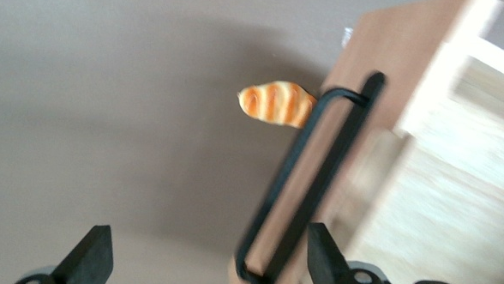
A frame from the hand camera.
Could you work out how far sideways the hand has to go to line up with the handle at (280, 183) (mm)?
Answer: 48 right
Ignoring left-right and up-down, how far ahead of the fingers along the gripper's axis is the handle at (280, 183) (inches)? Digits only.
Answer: 3.0
